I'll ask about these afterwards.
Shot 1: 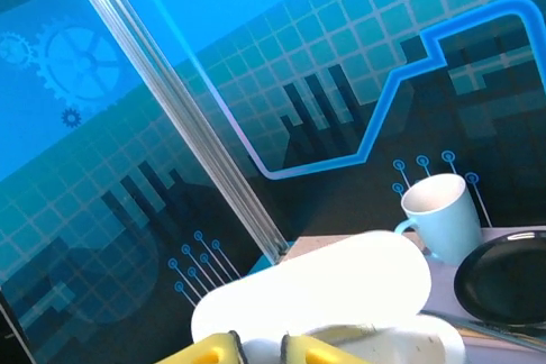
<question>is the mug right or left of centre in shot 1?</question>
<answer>Right.</answer>
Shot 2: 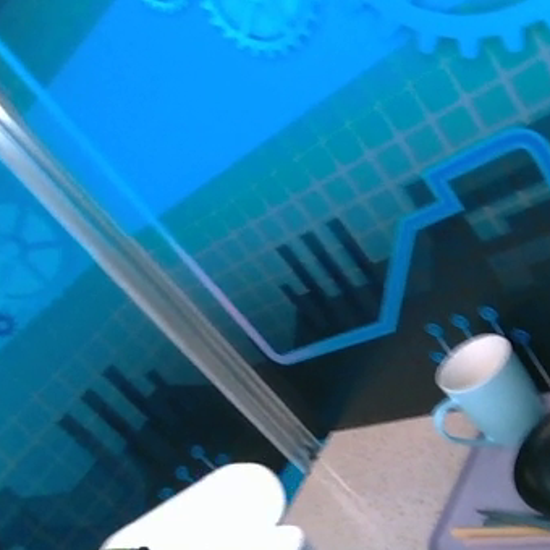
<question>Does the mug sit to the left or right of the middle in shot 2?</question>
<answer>Right.</answer>
